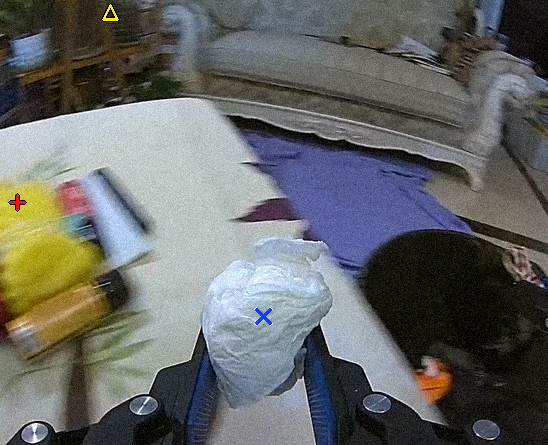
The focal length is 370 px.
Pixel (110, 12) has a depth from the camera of 1.1 m.
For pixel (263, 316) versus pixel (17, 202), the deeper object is pixel (17, 202).
